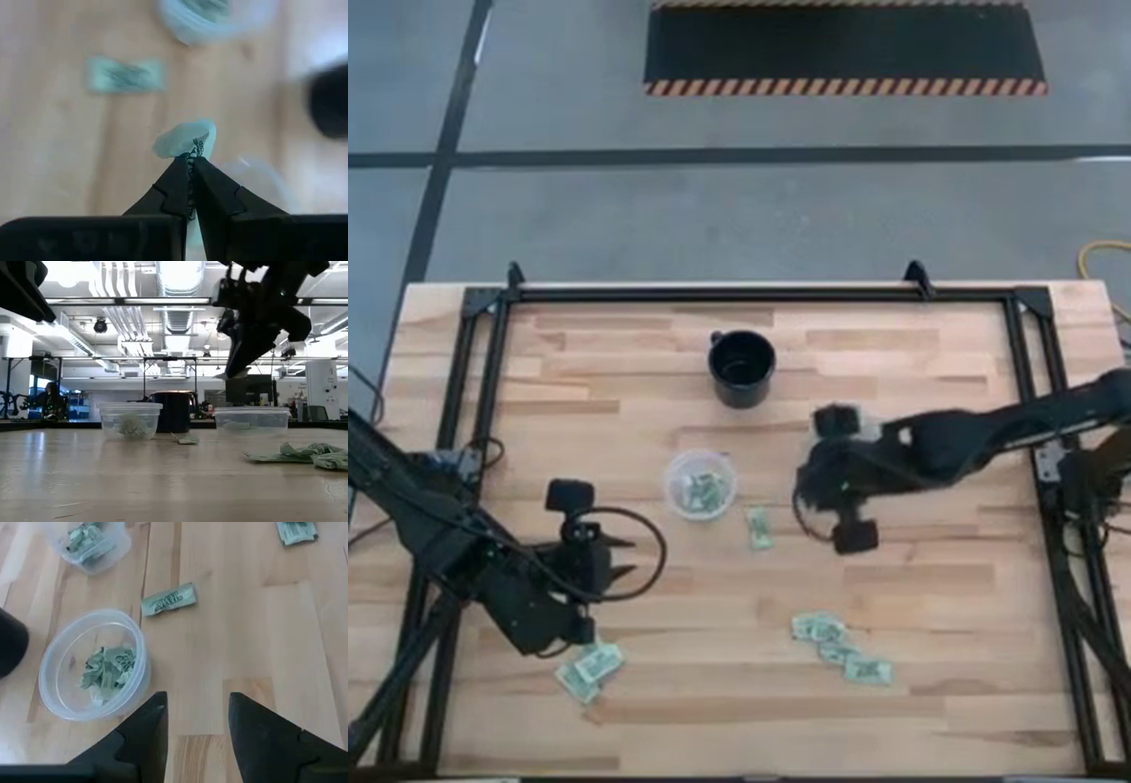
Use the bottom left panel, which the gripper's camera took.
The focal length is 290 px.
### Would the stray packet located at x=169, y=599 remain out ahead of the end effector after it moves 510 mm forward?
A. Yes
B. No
B

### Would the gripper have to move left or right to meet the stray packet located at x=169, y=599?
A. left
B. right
A

